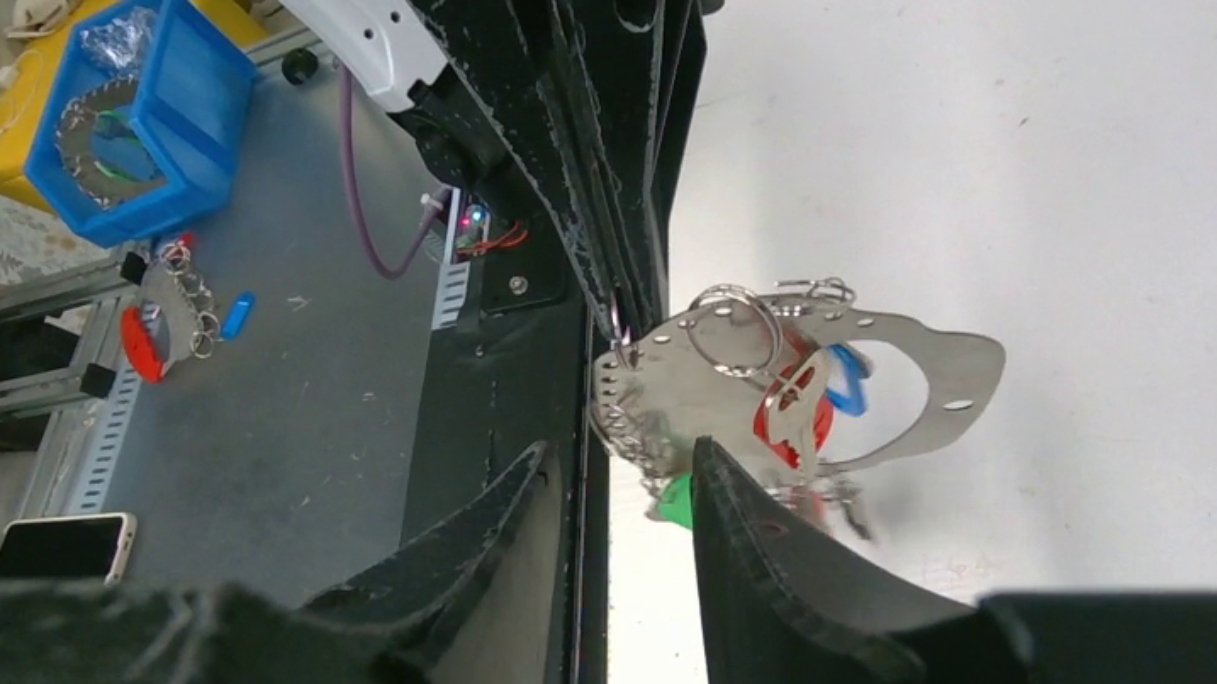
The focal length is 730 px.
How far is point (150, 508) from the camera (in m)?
0.612
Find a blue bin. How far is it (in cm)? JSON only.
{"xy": [197, 73], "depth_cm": 73.6}
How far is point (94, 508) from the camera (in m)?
0.641
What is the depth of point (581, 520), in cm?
45.4
